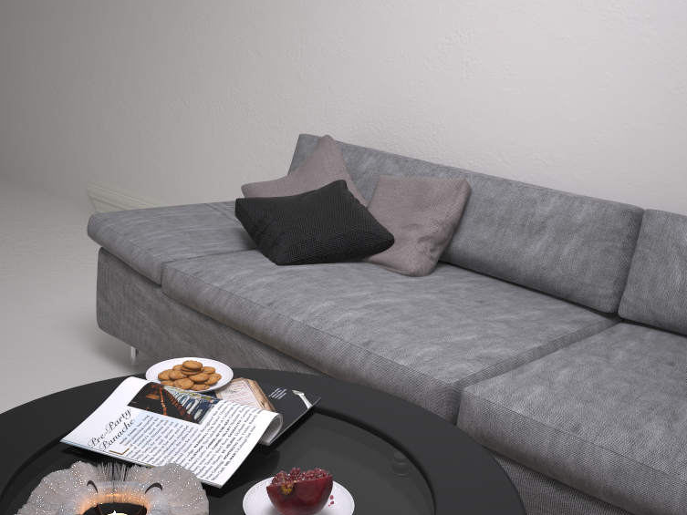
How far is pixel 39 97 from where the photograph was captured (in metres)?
5.26

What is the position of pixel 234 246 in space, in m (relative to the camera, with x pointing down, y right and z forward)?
(-0.04, -0.36, 2.70)

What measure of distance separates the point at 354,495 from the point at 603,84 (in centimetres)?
184

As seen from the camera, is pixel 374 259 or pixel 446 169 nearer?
pixel 374 259

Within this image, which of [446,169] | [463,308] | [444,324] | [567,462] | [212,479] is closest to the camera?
[212,479]

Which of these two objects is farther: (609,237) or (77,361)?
(77,361)

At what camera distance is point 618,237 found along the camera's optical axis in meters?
2.29

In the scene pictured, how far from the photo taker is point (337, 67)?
3.45m

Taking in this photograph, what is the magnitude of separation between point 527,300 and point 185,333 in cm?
102

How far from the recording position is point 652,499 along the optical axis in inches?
57.0

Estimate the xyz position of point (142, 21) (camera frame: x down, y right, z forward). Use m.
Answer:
(-1.26, -1.06, 4.38)

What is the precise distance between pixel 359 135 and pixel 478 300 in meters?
1.31

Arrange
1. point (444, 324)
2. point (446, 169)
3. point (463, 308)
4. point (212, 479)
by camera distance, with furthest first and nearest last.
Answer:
point (446, 169)
point (463, 308)
point (444, 324)
point (212, 479)

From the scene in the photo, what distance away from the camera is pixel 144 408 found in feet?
4.79

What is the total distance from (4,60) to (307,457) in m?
4.94

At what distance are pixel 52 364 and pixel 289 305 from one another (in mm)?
1057

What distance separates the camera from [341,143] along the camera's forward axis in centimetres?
312

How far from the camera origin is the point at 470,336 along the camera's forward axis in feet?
6.64

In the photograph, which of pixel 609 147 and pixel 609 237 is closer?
pixel 609 237

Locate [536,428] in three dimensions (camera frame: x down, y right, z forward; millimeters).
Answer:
(349, 392, 1625)

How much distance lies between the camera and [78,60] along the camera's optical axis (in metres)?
4.89

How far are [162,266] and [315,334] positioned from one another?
67 centimetres

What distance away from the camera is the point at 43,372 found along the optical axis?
273 centimetres
